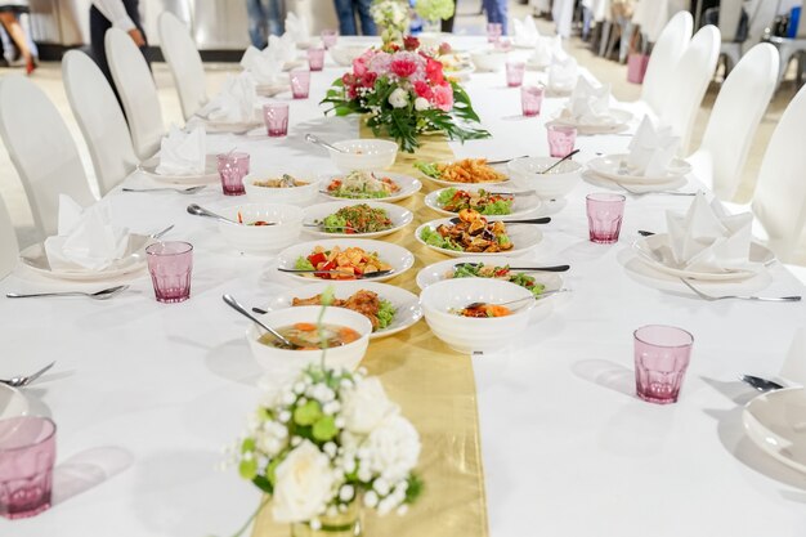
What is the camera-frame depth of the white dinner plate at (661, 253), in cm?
168.8
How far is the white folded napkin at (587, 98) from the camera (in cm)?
279.9
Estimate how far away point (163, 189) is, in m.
2.150
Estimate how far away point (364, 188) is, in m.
2.156
